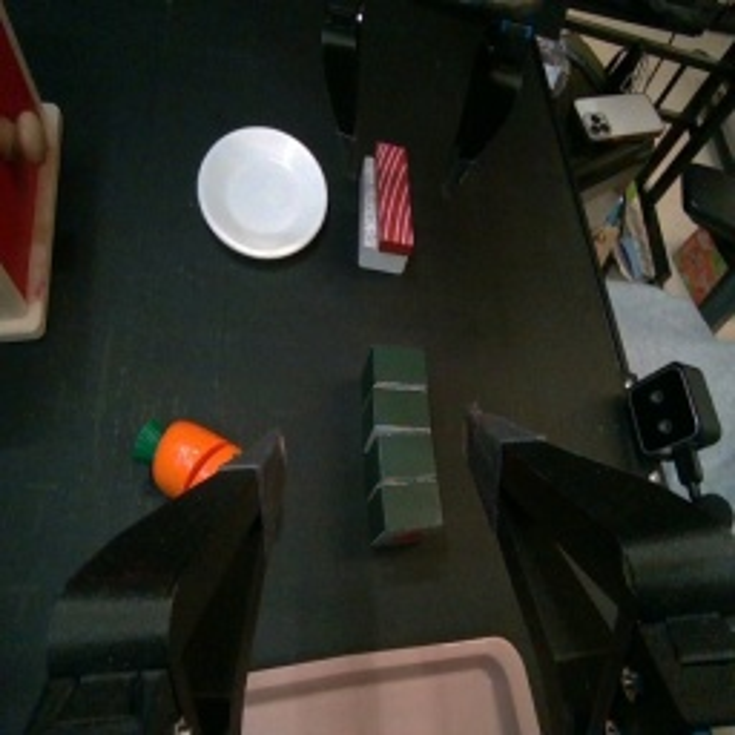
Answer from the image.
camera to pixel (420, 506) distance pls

260 millimetres

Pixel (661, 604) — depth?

72 millimetres

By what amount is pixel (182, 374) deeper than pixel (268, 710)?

52 millimetres

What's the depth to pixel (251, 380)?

305 millimetres

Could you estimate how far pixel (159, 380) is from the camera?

292 millimetres

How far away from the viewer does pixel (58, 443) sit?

268 millimetres

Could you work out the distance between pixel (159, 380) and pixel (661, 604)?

288 millimetres

